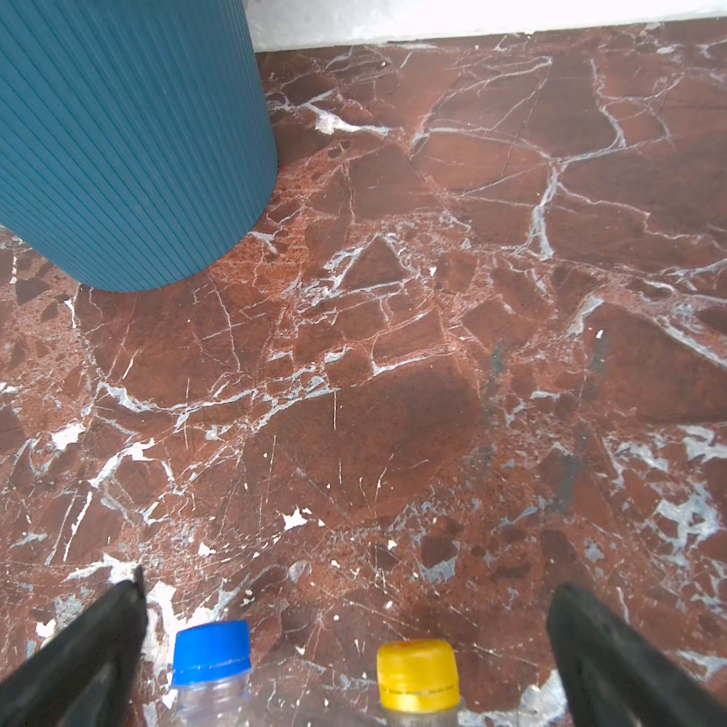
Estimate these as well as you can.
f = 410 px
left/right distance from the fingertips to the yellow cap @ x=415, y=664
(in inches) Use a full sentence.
Compared with the fingertips, the yellow cap @ x=415, y=664 sits off to the side by 1.1in to the right.
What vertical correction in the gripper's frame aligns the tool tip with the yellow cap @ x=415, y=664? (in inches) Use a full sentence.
The up/down move of the end effector in its own frame that lines it up with the yellow cap @ x=415, y=664 is 2.7in down.
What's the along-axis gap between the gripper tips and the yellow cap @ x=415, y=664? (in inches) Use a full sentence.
Along where the gripper points, the separation between its tips and the yellow cap @ x=415, y=664 is 1.0in.
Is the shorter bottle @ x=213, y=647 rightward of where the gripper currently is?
No.
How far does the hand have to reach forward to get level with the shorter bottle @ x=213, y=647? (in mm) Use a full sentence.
In the pointing direction, the distance still to close between the jaws and the shorter bottle @ x=213, y=647 is 36mm.
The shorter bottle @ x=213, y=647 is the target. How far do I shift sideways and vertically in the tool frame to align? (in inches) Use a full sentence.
Aligning the claw with the shorter bottle @ x=213, y=647 in gripper coordinates takes 1.9in to the left and 3.0in down.
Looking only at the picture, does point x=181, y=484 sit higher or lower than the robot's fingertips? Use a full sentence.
Point x=181, y=484 is higher in the picture.
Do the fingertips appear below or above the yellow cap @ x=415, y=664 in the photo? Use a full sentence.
The fingertips appear above the yellow cap @ x=415, y=664 in the photo.
